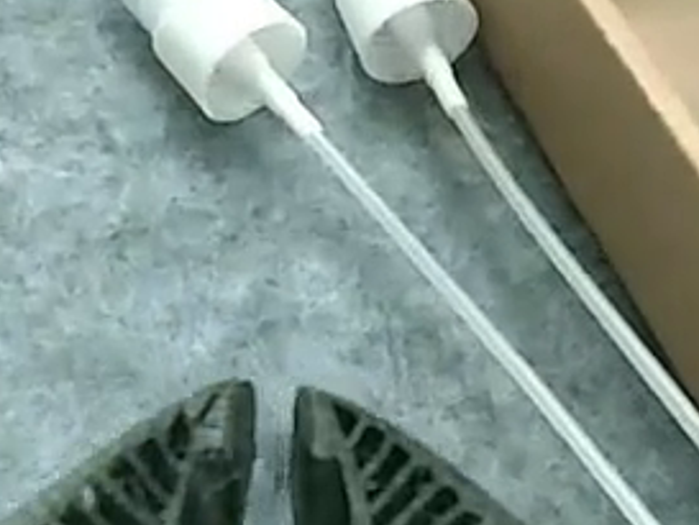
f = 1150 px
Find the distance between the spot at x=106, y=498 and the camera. 4.0 inches
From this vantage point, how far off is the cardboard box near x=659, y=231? 7.1 inches
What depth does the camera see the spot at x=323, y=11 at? 8.8 inches
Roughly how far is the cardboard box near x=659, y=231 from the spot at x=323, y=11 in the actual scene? 3.2 inches
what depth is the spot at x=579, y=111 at 7.5 inches
